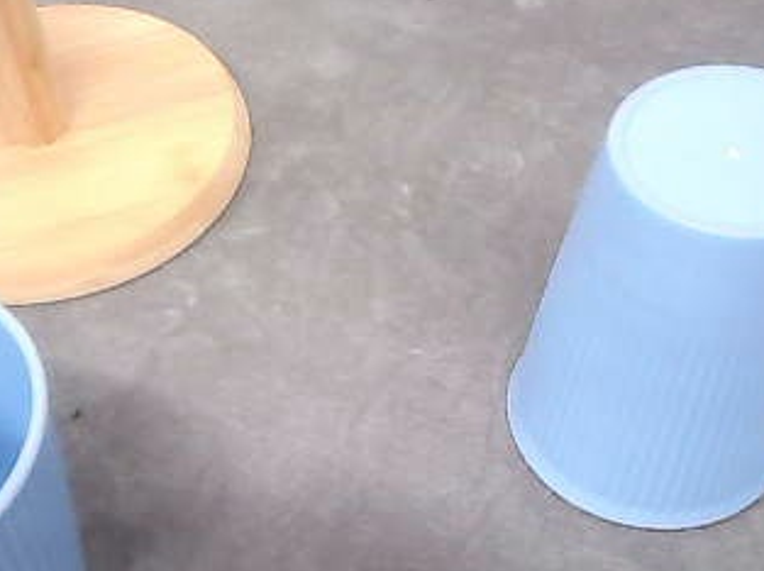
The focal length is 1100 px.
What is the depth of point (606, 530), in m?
0.321
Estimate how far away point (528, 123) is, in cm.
41.6
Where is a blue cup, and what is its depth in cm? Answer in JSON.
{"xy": [657, 386], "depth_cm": 27.8}
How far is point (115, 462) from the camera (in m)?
0.344
